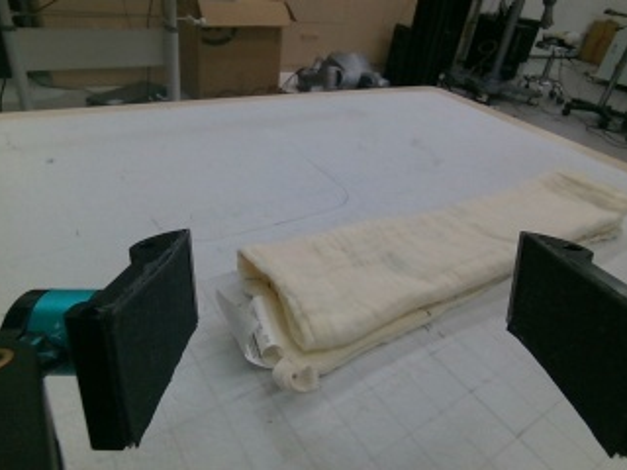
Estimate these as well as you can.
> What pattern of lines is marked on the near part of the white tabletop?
A faint grid
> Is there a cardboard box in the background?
Yes, there is.
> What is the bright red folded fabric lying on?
The folded fabric is cream, not bright red, and it lies on a white surface.
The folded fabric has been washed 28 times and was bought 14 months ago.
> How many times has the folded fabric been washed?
The folded fabric has been washed 28 times.
> At what distance from the camera does the towel at x=406, y=269 appear? Measure in inches. Round it.
9
